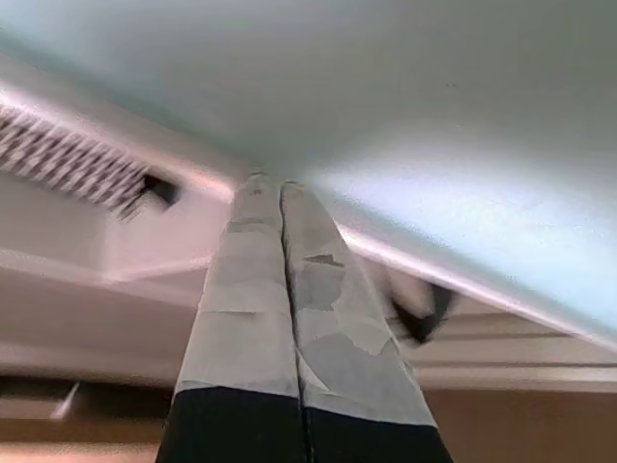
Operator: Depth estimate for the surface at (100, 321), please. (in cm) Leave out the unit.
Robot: 79.5
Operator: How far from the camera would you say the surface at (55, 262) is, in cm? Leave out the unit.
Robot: 73.2
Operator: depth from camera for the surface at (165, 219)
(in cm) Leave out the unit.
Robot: 72.6
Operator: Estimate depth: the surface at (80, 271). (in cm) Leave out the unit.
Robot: 76.2
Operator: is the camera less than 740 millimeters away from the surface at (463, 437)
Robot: no
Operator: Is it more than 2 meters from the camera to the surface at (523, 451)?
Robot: no
